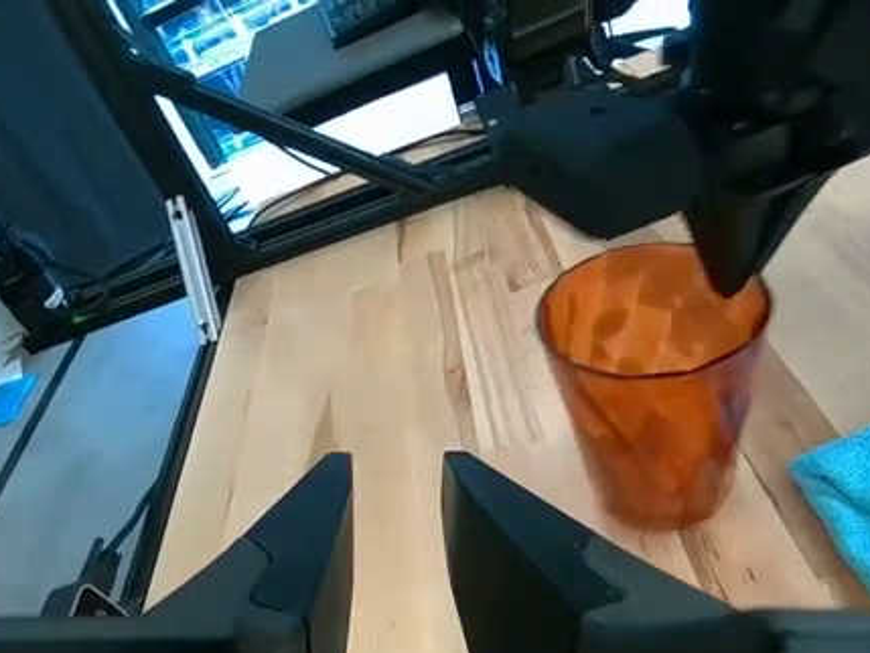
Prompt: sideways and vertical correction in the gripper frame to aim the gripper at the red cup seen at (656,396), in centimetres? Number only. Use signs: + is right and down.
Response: (11, 4)

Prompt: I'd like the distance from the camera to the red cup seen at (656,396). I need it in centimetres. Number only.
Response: 26

